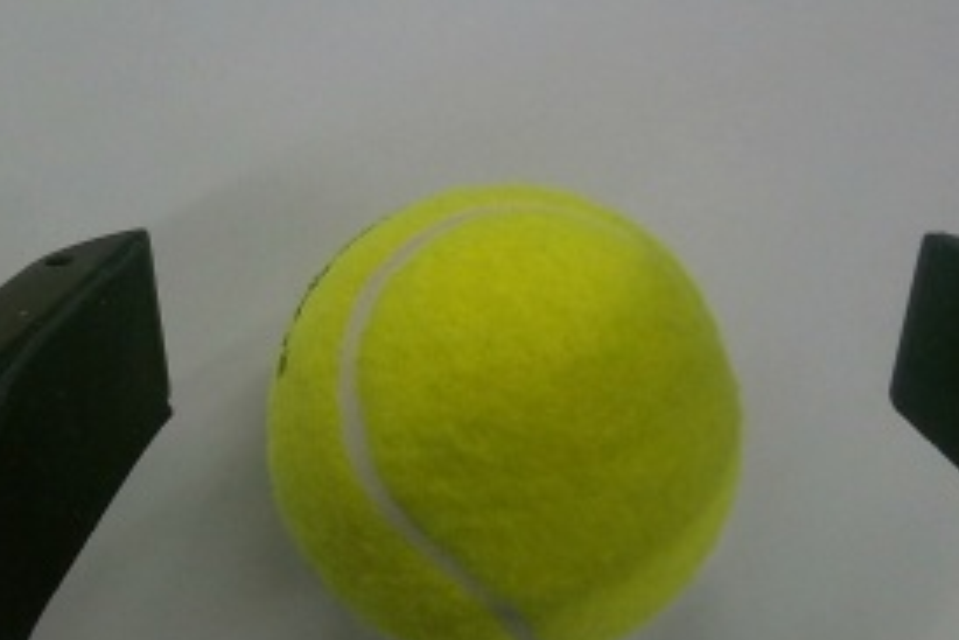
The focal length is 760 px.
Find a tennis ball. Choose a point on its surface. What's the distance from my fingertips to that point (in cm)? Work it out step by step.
Where the fingertips would meet: at (516, 262), depth ≈ 11.2 cm
Tennis ball: at (505, 414), depth ≈ 8.0 cm
Forward = object depth − fingertip depth = 8.0 − 11.2 = -3.2 cm
Right of the fingertips ≈ -0.4 cm
Down from the fingertips ≈ 1.6 cm
Distance = √(forward² + right² + down²) = √((-3.2)² + (-0.4)² + 1.6²) = 3.6 cm
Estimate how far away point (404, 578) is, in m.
0.086
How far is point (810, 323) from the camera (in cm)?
17.3
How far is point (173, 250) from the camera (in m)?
0.141
